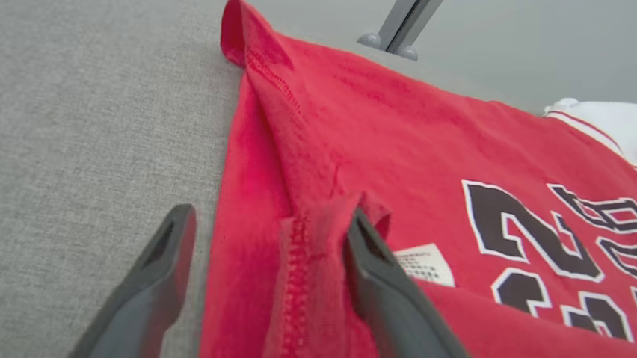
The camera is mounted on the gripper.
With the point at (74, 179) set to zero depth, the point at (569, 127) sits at 0.167 m.
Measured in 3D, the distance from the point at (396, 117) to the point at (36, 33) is 0.206 m.
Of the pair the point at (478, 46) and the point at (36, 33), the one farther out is the point at (478, 46).
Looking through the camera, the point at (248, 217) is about 0.143 m away.
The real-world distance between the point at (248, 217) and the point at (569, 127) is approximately 0.274 m.
